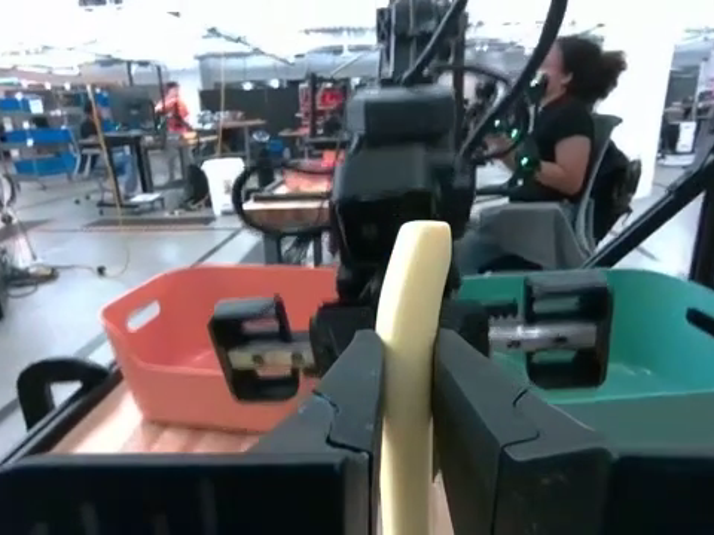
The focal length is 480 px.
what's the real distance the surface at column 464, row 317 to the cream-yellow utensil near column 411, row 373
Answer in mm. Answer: 109 mm.
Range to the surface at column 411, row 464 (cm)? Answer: 10.9 cm.
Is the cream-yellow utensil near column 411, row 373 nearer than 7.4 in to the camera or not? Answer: Yep.
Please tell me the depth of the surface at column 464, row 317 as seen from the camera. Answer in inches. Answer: 8.3 in.
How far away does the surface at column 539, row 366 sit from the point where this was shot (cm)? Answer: 24.0 cm.
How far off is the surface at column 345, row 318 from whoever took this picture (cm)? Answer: 22.4 cm.
